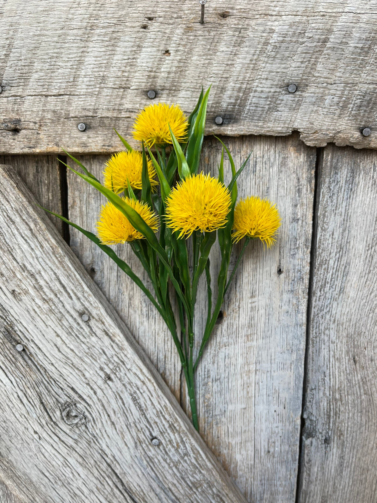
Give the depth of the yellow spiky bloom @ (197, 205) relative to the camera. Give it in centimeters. 36.8
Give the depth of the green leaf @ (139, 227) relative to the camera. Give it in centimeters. 39.6
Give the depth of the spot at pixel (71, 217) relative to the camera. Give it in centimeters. 48.5
